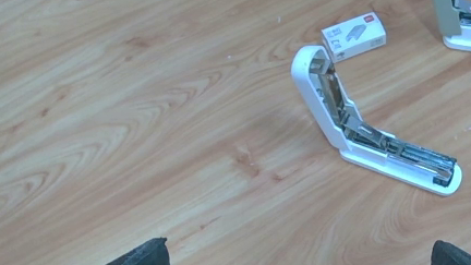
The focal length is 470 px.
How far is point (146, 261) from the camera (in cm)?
12.5
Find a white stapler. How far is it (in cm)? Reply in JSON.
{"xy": [370, 146], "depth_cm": 38.6}
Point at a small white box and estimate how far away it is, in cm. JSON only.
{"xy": [357, 35], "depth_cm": 44.0}
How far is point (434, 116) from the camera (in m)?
0.424
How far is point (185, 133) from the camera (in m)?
0.435
